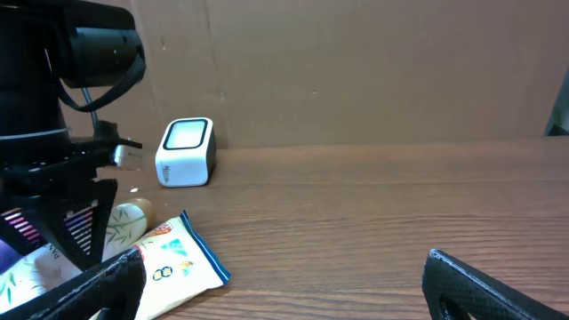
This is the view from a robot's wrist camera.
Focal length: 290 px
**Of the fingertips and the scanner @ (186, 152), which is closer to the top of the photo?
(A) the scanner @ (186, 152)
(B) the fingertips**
(A)

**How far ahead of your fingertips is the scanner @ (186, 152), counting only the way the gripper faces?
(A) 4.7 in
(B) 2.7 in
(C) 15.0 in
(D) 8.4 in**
(C)

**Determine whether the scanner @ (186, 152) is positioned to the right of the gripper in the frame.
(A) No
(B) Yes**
(A)

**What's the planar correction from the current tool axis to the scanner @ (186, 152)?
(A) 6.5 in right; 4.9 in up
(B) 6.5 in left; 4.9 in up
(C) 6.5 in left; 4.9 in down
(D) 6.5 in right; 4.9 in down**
(C)

